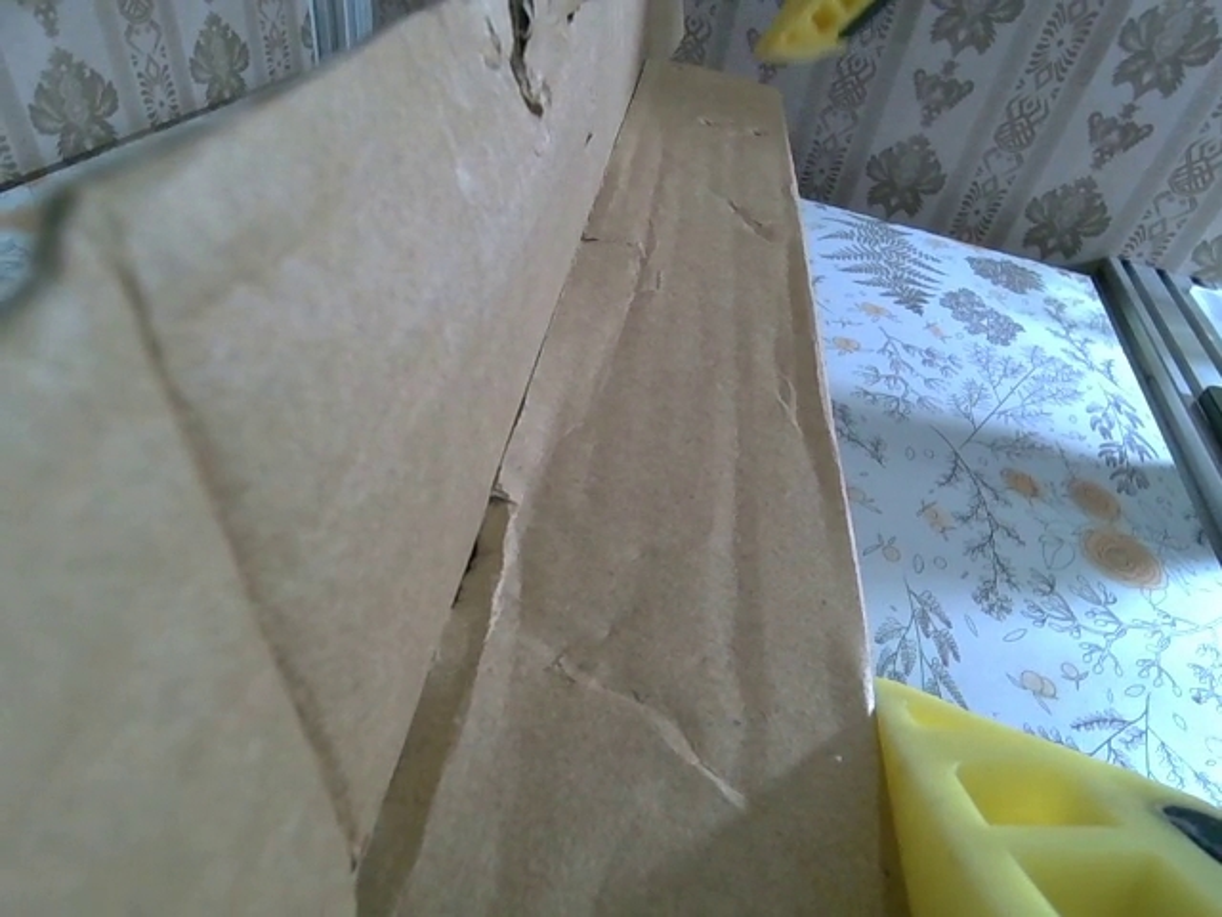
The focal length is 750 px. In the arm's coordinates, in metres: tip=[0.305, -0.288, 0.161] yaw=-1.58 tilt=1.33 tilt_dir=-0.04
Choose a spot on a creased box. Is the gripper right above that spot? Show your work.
Creased box: pixel (650, 574)
Where the gripper would land: (631, 732)
Error right in the picture: about -0.001 m
Error up in the picture: about 0.005 m
Picture right, in the arm's axes = (cos(yaw), sin(yaw)) = (cos(-1.58), sin(-1.58)) = (-0.009, -1.000)
Picture up, in the arm's axes = (-sin(yaw), cos(yaw)) = (1.000, -0.009)
Move = error right * picture right + error up * picture up = -0.001 * (-0.009, -1.000) + 0.005 * (1.000, -0.009) = (0.005, 0.001) m
New position = tip + move = (0.305, -0.288) + (0.005, 0.001) = (0.310, -0.287) m
Distance to move = sqrt(0.005^2 + 0.001^2) = 0.005 m
Lined up (within 0.02 m)? 0.005 < 0.02, so yes
